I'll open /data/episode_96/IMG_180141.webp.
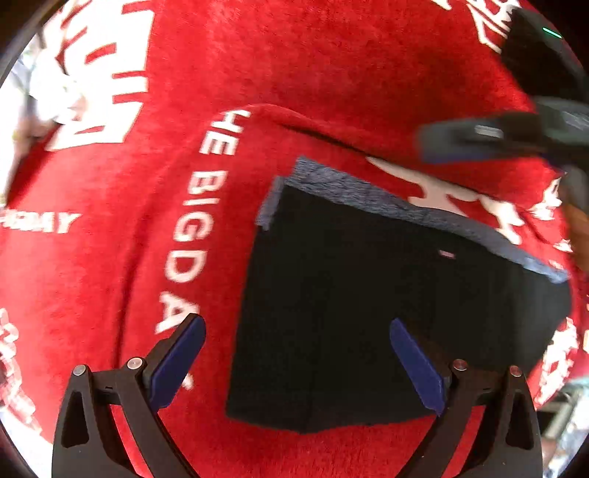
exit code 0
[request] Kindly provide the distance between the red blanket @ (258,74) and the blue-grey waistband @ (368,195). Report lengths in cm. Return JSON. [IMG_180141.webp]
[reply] {"answer_cm": 17.0}
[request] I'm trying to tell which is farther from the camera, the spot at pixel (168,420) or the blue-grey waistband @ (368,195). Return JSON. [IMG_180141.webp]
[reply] {"answer": "blue-grey waistband @ (368,195)"}
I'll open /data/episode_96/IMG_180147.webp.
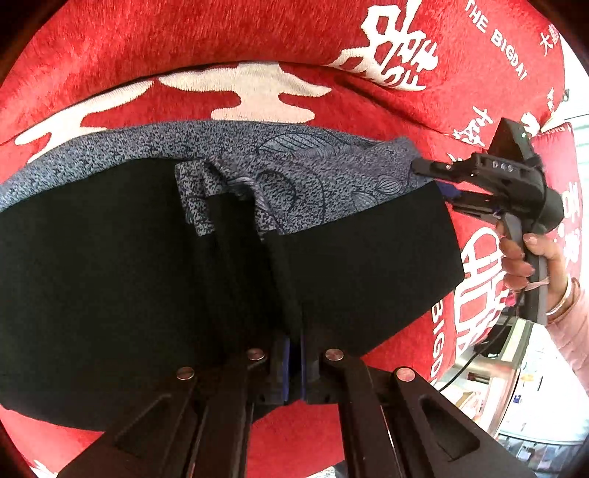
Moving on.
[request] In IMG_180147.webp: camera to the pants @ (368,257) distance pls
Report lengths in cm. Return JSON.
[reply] {"answer_cm": 16.9}
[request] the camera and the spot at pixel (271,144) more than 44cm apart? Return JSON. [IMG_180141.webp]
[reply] {"answer": false}
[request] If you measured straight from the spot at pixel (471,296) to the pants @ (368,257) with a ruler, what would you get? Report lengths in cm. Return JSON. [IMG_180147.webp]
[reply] {"answer_cm": 29.5}
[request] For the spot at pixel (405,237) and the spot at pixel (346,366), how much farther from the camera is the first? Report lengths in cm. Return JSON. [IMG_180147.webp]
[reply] {"answer_cm": 11.3}
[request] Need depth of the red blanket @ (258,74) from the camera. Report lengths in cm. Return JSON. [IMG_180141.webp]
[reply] {"answer_cm": 18.2}
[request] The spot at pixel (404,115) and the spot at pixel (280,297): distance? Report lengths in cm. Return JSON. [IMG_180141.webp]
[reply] {"answer_cm": 21.6}
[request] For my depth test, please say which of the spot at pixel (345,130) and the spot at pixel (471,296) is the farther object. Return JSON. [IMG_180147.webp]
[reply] {"answer": "spot at pixel (471,296)"}
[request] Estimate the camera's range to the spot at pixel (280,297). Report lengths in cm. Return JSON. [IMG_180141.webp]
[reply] {"answer_cm": 15.9}
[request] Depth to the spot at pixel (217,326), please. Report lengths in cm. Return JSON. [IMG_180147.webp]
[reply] {"answer_cm": 12.7}
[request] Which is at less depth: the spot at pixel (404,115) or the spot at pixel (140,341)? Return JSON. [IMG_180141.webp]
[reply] {"answer": "spot at pixel (140,341)"}
